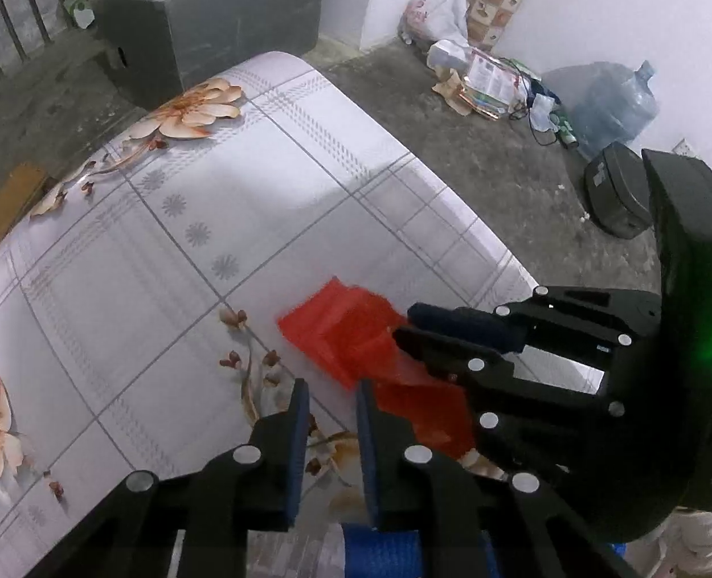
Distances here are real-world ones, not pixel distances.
**What is the Euclidean distance between point (315,123) and point (164,385)? Tell me briefly.**
Somewhere around 18.6 centimeters.

**For my depth test, please say which of point (315,123) and point (583,64) is the farther object. Tell me briefly.**
That would be point (583,64).

**What distance separates point (345,505) from the camera? Tell me briefly.**
Looks like 14.7 centimeters.

**Looking at this photo, is point (164,385) farther from the camera than point (285,453)? Reply YES or NO.**
YES

**Estimate the distance between the camera and point (351,432). Tell me briefly.**
Approximately 16.1 centimeters.

**Give me the range from the camera to point (517,439). Tell me briefly.**
Approximately 10.4 centimeters.

**Straight-line distance, point (583,64) to point (517,439)? Tell me briefly.**
Roughly 155.9 centimeters.

